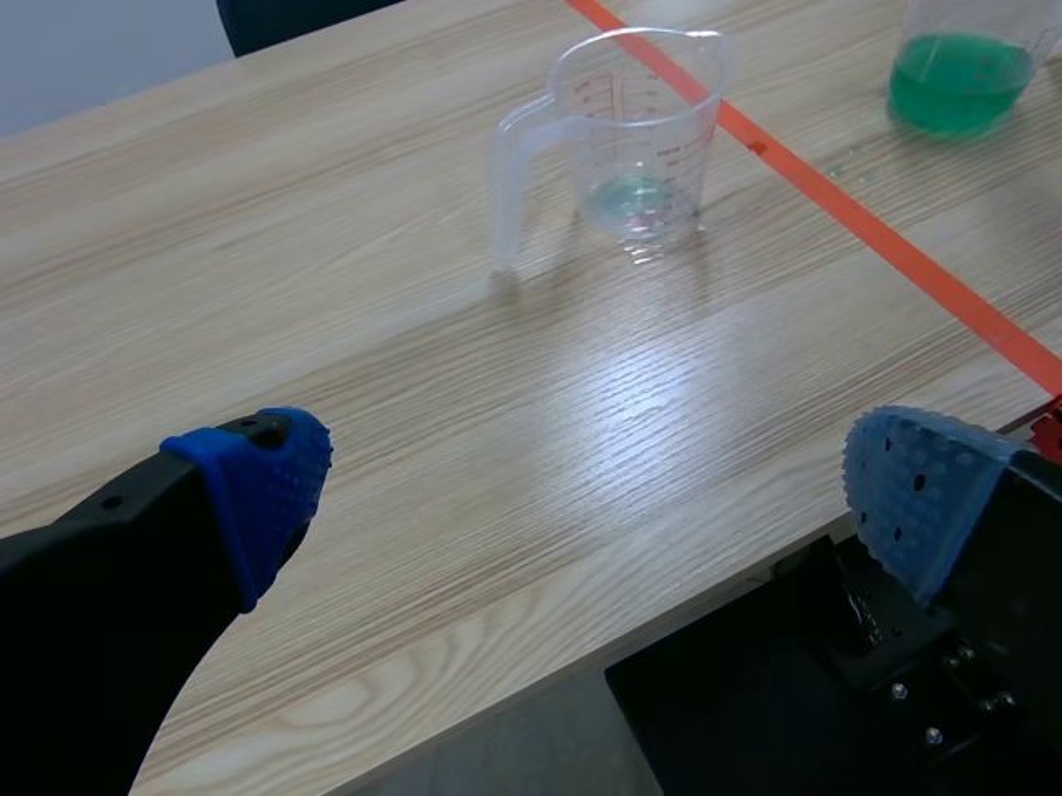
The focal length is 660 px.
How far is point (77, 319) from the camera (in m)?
0.41
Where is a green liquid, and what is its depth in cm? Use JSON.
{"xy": [956, 82], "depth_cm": 38.2}
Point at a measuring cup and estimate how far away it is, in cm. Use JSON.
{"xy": [636, 136], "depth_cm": 31.5}
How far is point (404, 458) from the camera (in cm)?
32.1
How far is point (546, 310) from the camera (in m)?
0.36
